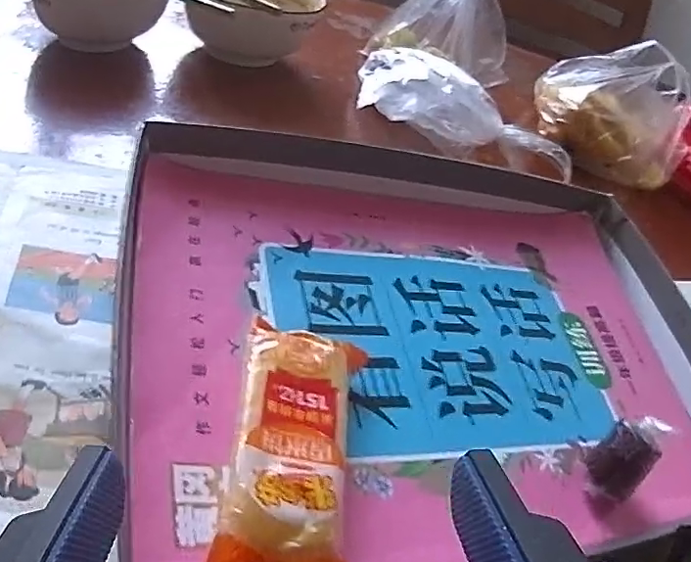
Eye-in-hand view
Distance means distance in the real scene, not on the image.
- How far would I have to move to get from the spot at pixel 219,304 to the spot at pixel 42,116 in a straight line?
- About 19.1 centimetres, straight-line.
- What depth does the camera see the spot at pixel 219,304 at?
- The spot at pixel 219,304 sits about 24.8 centimetres away.
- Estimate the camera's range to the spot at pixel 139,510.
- Its depth is about 17.4 centimetres.
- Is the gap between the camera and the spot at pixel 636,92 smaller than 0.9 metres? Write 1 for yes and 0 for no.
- 1
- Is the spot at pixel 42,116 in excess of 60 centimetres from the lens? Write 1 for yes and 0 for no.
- 0
